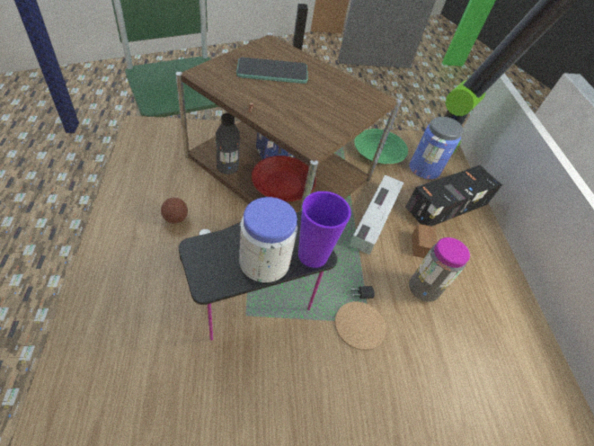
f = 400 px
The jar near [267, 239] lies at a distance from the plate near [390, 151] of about 67.7 centimetres.
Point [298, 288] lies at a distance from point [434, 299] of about 26.5 centimetres.
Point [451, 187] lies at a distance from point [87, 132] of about 207.2 centimetres.
